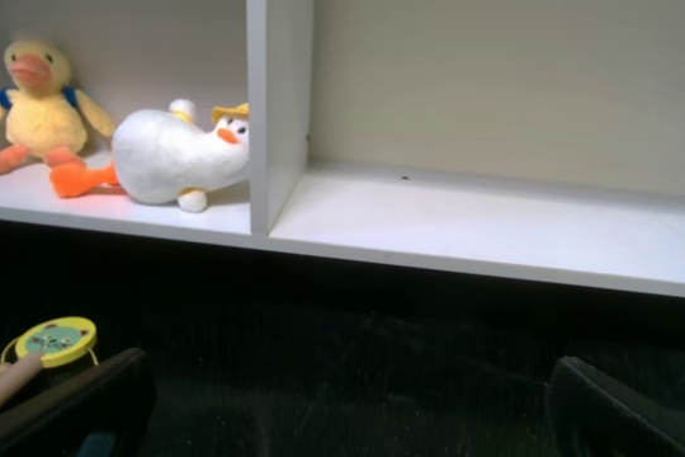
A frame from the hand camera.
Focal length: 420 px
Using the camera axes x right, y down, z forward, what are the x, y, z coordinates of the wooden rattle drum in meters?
-0.214, 0.078, 0.298

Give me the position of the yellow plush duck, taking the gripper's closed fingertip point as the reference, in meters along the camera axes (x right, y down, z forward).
-0.290, -0.149, 0.283

